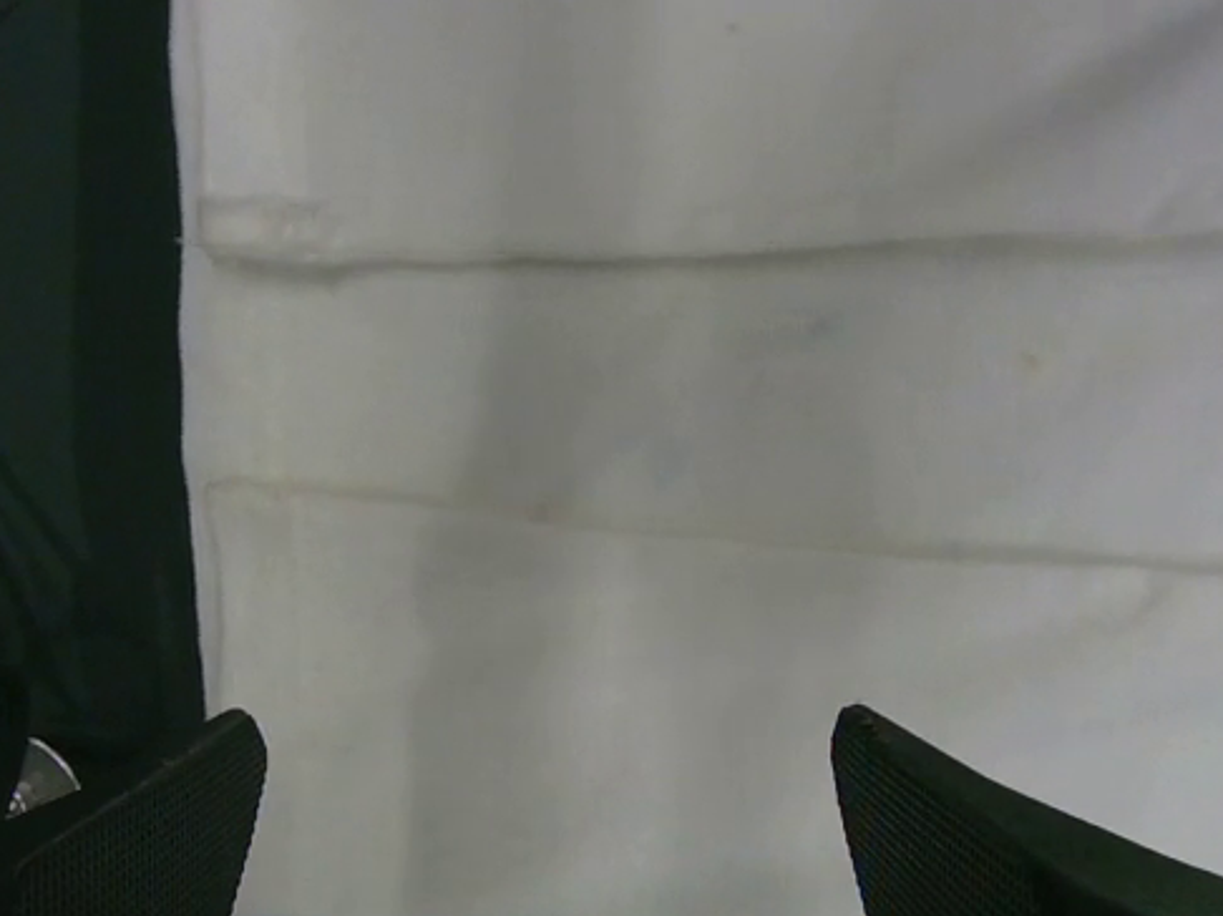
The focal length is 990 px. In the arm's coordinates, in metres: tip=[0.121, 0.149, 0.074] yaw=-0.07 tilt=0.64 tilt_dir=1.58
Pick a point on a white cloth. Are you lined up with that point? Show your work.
White cloth: at (1007, 469)
Spot straight below the gripper: (570, 624)
Error right in the image ≈ 0.088 m
Error up in the image ≈ 0.032 m
Image right, in the arm's axes = (cos(yaw), sin(yaw)) = (cos(-0.07), sin(-0.07)) = (0.998, -0.070)
Image up, in the arm's axes = (-sin(yaw), cos(yaw)) = (0.070, 0.998)
Move = error right × image right + error up × image up = 0.088 × (0.998, -0.070) + 0.032 × (0.070, 0.998) = (0.090, 0.026) m
Target = tip + move = (0.121, 0.149) + (0.090, 0.026) = (0.211, 0.175) m
Distance to move = √(0.090² + 0.026²) = 0.094 m
Lined up (within 0.02 m)? 0.094 ≥ 0.02, so no
